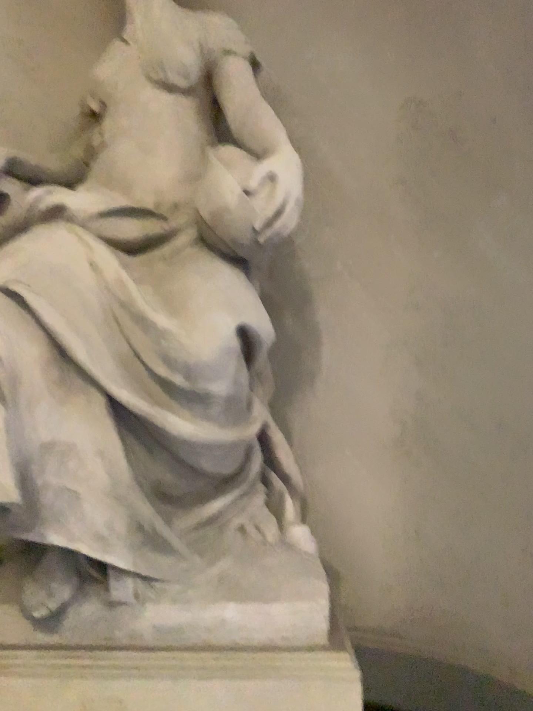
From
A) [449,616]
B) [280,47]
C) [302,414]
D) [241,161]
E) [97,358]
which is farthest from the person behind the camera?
[280,47]

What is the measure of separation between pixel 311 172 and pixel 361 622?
2.20m

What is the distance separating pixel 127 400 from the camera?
1.78 meters

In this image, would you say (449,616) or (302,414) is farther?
(302,414)

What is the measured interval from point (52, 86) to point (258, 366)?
77.6 inches

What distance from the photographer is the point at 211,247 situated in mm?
2096

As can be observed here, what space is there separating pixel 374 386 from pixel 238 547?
103 cm

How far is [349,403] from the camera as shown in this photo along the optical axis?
283 centimetres

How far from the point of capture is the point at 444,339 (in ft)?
8.50

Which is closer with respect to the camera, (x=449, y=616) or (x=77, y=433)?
(x=77, y=433)

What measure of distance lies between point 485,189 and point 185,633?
80.4 inches

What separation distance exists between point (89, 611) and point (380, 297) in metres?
1.80

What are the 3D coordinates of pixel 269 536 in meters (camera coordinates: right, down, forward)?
(0.01, 0.70, 2.28)

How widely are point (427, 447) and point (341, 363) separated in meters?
0.57

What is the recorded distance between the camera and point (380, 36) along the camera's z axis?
2943 millimetres

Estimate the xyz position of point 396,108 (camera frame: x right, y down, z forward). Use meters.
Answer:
(0.62, -1.18, 2.85)

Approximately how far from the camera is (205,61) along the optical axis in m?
2.58

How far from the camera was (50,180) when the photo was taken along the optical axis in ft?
9.57

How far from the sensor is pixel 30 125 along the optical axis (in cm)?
306

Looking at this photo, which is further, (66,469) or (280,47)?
(280,47)

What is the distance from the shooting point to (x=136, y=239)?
210cm

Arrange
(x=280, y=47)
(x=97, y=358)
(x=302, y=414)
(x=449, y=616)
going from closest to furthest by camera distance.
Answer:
(x=97, y=358) → (x=449, y=616) → (x=302, y=414) → (x=280, y=47)

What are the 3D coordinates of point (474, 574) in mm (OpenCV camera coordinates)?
(842, 900, 2412)
